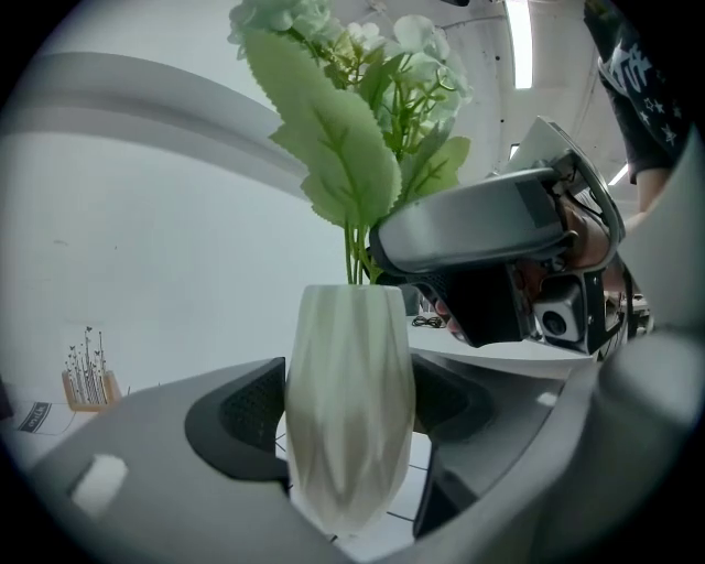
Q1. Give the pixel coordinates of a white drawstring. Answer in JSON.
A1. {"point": null}

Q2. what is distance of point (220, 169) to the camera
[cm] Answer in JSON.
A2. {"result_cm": 37.6}

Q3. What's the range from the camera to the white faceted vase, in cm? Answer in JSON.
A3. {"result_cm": 5.9}

